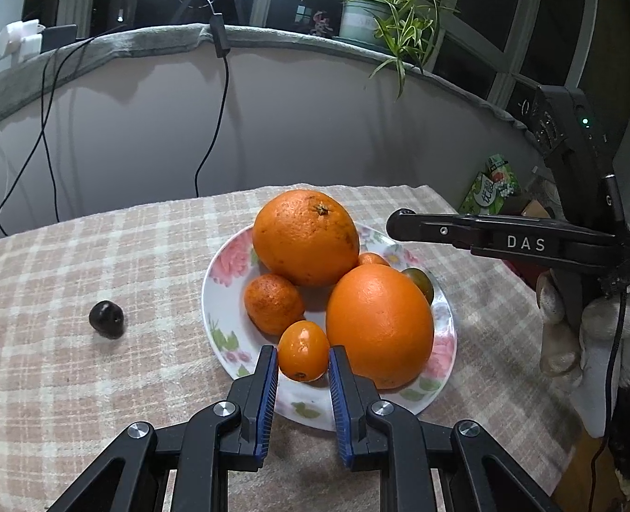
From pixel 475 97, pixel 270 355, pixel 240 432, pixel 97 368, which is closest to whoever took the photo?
pixel 240 432

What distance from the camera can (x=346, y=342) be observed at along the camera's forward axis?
0.144 meters

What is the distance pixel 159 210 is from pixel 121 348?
6.28 inches

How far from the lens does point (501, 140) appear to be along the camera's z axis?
64.5 cm

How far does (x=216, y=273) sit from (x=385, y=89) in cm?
45.4

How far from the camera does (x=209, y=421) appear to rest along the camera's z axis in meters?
0.067

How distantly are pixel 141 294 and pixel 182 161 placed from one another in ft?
0.942

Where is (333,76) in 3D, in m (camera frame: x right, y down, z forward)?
(0.033, -0.291, 0.397)

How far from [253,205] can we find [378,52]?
0.376 meters

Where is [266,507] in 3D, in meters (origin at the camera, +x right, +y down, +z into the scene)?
(-0.024, 0.128, 0.103)

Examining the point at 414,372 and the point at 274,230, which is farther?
the point at 274,230

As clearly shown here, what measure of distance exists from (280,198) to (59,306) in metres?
0.192

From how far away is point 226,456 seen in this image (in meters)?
0.060

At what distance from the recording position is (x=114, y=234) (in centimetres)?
22.4

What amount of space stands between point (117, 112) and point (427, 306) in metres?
0.436

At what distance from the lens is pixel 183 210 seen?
0.886 feet

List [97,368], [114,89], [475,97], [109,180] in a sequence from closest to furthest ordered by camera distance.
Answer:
[97,368], [114,89], [109,180], [475,97]

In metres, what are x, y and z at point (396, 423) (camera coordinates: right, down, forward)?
(0.023, 0.046, 0.068)

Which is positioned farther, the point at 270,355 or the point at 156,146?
the point at 156,146

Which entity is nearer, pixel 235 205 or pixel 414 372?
pixel 414 372

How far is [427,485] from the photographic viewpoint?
4.5 centimetres

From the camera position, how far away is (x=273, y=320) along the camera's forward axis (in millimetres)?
163

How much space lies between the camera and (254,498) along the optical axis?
10.6 centimetres
